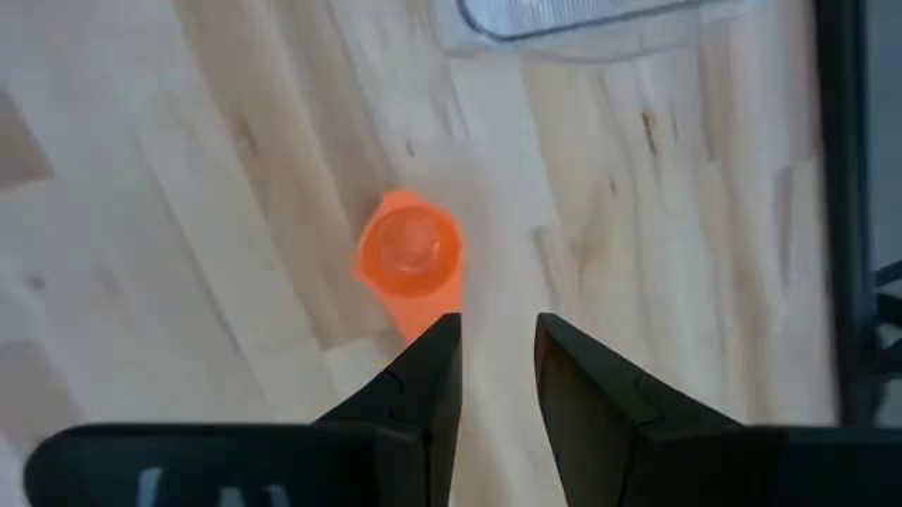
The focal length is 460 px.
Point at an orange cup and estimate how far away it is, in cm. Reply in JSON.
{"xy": [409, 252], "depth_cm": 27.5}
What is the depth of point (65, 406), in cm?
25.8
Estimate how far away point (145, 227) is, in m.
0.248
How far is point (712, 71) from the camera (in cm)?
31.6
